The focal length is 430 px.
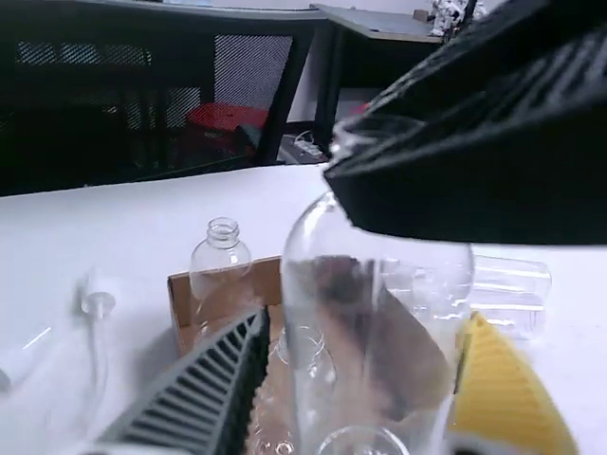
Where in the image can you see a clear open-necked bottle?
(379,313)

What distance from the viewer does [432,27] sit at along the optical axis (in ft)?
7.253

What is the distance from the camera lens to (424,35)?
78.44 inches

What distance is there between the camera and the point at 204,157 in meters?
0.691

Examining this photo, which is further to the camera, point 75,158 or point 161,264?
point 75,158

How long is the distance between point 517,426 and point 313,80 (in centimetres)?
254.8

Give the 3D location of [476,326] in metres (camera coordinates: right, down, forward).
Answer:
(0.044, 0.025, 0.111)

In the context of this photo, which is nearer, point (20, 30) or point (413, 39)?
point (20, 30)

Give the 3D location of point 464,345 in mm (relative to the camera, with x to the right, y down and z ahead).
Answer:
(40, 29, 108)

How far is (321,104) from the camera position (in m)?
2.501

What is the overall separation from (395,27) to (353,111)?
543mm

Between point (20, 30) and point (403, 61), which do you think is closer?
point (20, 30)

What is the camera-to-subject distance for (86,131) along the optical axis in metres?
0.573

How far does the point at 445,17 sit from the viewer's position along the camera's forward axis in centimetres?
207.6

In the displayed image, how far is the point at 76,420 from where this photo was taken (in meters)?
0.270

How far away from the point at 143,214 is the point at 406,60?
226.5cm

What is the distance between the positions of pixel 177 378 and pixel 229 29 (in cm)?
50.0

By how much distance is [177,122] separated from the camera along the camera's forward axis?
61.6 cm
